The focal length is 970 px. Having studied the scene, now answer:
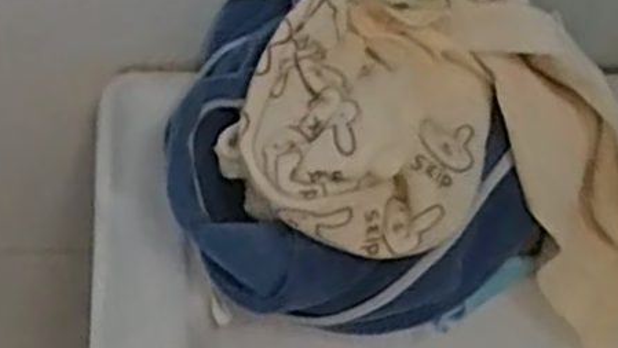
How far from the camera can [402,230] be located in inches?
20.23

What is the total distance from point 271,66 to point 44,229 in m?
0.346

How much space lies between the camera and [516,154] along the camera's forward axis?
0.549 meters

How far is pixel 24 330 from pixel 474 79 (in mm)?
531

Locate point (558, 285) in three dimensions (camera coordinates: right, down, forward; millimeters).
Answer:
(155, 70, 621)

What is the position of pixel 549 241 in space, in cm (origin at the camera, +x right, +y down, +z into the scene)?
(14.2, 4.0, 58.6)

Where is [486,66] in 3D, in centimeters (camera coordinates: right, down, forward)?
(9.7, -5.9, 54.0)

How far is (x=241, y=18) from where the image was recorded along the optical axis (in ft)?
2.061

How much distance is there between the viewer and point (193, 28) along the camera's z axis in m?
0.655

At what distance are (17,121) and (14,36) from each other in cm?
8.3

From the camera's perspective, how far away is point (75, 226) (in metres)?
0.794

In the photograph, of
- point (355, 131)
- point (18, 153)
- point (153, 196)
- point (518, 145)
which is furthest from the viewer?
point (18, 153)

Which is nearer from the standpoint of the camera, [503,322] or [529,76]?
[529,76]

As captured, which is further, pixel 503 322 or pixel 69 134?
pixel 69 134

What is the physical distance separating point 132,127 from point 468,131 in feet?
0.738

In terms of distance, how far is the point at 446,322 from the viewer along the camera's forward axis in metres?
0.595

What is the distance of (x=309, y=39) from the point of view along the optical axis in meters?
0.528

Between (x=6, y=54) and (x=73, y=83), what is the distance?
0.171 feet

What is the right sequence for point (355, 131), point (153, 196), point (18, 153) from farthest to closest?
point (18, 153), point (153, 196), point (355, 131)

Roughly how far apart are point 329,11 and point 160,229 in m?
0.173

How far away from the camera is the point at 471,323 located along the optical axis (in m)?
0.610

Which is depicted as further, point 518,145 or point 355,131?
point 518,145

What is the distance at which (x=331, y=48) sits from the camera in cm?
53.4
